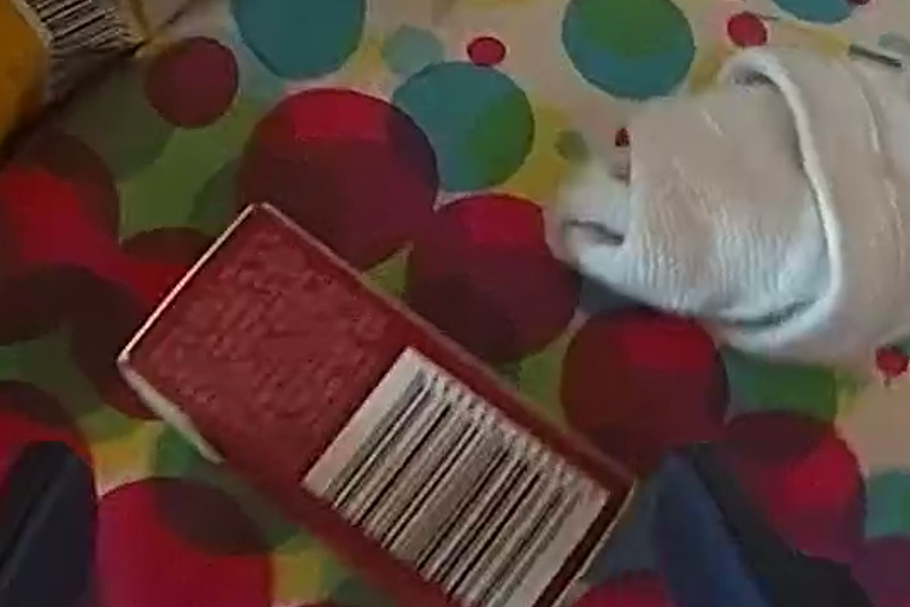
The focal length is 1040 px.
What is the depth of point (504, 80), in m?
0.175
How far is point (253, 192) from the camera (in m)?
0.164
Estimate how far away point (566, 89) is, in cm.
17.6
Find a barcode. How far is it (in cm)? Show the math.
Pixel: (380, 429)
Edges: (354, 415), (561, 569)
Apparent span = √((561 − 354)² + (569 − 415)²) = 258 px
True span ≈ 3.2 cm
Distance from the camera = focal length × true span ÷ apparent span = 1040 × 3.2 ÷ 258 = 12.9 cm
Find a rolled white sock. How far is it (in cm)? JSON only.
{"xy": [814, 200], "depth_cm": 13.3}
